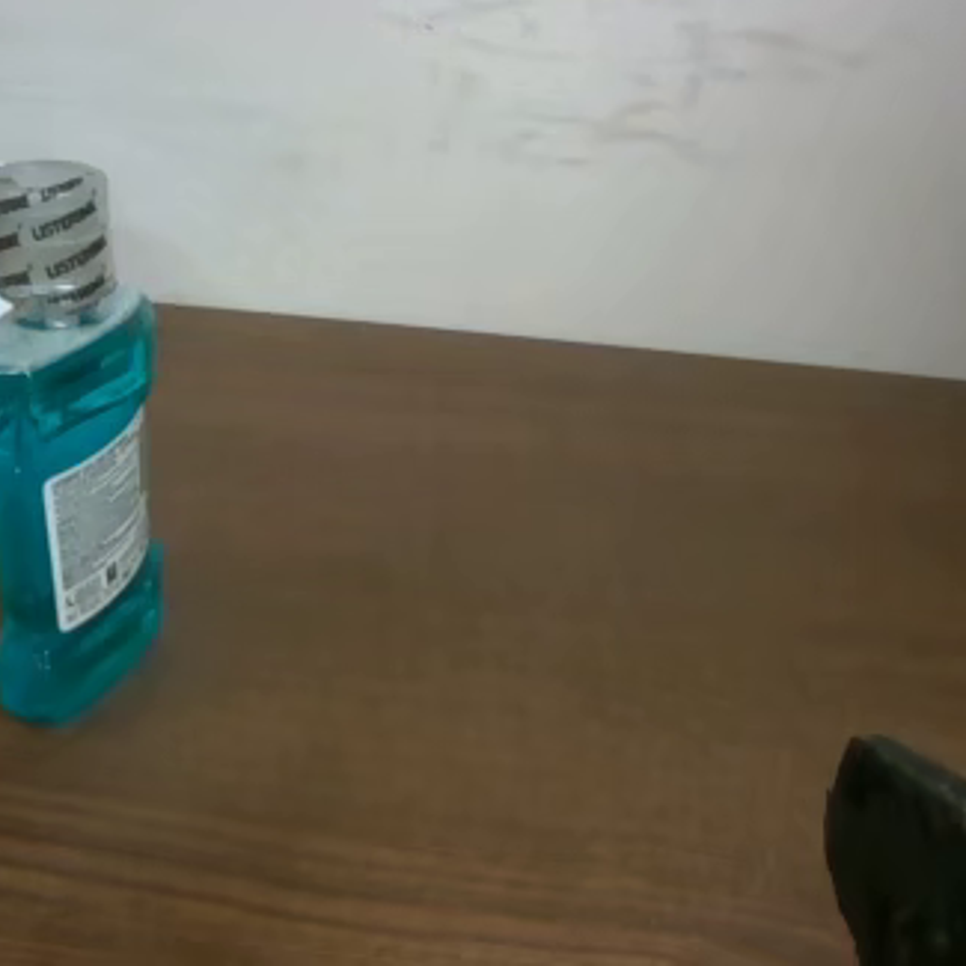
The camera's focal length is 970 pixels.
Question: Taking rightward in the camera view as positive, is the sideways position of the bottle near (57, 370) minus that of the gripper positive or negative?
Answer: negative

Question: If the arm reached for the image centre instead of the bottle near (57, 370), which way would it be off from the bottle near (57, 370), right or left?
Answer: right

